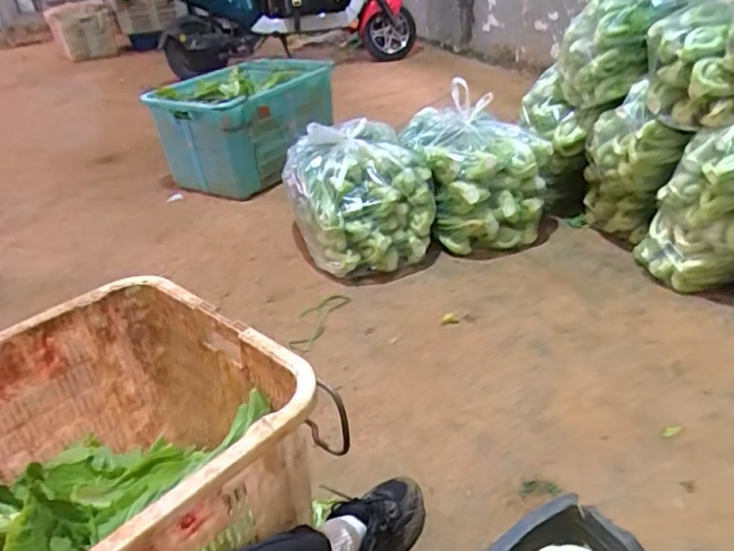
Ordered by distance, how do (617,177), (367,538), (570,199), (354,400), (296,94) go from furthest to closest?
(296,94)
(570,199)
(617,177)
(354,400)
(367,538)

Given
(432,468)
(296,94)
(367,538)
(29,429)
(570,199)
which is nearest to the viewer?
(367,538)

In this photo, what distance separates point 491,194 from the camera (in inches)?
63.05

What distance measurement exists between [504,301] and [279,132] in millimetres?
1060

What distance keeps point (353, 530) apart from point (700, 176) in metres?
1.055

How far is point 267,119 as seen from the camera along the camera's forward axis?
2096mm

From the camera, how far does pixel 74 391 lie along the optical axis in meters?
0.956

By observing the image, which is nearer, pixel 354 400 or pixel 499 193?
pixel 354 400

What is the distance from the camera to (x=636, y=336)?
1.291 meters

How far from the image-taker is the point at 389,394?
120.9 cm

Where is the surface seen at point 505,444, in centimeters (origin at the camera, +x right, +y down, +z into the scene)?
(25.1, 30.4, 106.4)

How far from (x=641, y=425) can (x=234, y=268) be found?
3.764 feet

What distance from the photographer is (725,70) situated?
122.0 cm

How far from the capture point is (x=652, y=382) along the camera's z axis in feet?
3.808

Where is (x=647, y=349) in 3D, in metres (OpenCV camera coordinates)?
(0.591, 0.157, 1.244)

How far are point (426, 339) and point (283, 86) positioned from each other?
1238 mm

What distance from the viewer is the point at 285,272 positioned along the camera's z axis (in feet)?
5.563

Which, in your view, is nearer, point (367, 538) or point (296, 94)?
point (367, 538)

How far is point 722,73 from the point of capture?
4.026ft

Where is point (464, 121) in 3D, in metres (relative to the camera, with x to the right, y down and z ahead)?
(0.281, -0.442, 1.697)

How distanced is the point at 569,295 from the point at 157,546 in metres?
1.122

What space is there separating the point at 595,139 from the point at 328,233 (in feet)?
2.478

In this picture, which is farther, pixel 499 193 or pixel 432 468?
pixel 499 193
